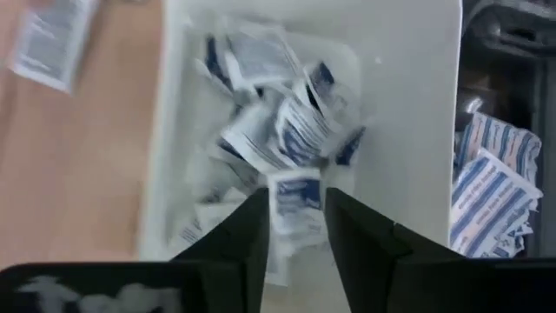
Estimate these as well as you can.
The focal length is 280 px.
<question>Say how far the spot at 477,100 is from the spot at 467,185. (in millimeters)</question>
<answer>About 78mm, straight-line.</answer>
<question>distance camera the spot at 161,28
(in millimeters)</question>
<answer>I'd estimate 180mm.</answer>
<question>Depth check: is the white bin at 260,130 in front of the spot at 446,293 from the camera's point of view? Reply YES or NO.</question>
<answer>NO</answer>
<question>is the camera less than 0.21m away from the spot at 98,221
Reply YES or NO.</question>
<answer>YES</answer>
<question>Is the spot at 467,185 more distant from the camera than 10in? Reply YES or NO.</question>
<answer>NO</answer>
